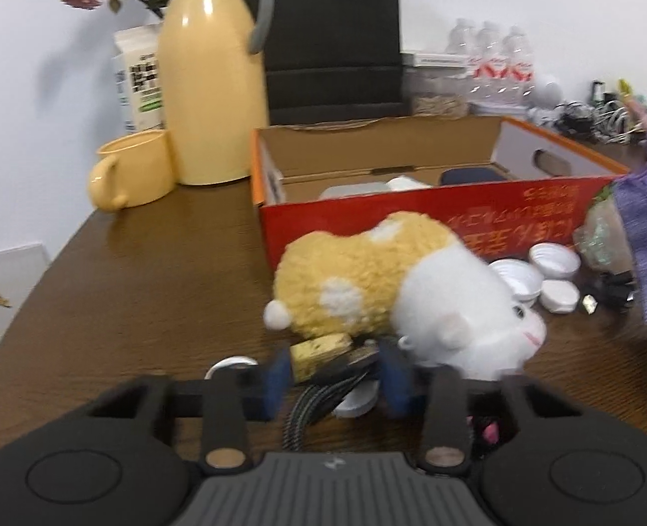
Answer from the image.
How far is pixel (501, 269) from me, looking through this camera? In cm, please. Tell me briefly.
Maybe 23.3 centimetres.
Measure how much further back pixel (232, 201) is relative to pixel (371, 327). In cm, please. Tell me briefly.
About 21.7 centimetres.
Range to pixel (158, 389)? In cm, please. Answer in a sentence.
The depth is 8.5 centimetres.
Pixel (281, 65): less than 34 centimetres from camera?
No
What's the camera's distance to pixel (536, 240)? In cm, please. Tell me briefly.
Looks like 25.9 centimetres.
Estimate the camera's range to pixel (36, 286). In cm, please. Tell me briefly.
28.5 centimetres from the camera.
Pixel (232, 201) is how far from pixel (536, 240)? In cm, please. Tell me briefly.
roughly 30.6 centimetres
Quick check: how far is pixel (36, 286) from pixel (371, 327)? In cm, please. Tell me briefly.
Around 32.0 centimetres, point to point.
